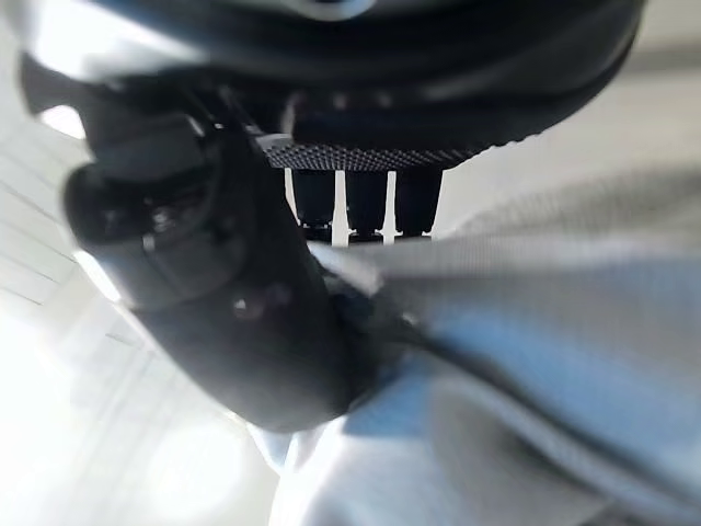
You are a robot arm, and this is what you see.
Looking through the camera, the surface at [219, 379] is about 7.1 cm away.
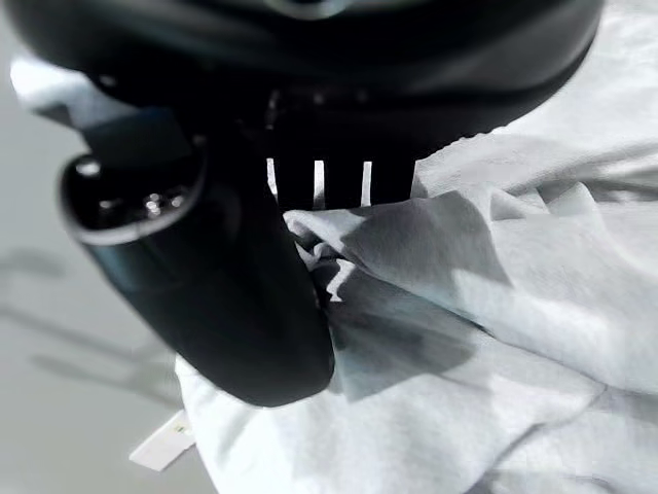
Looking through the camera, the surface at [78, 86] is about 4.7 cm away.
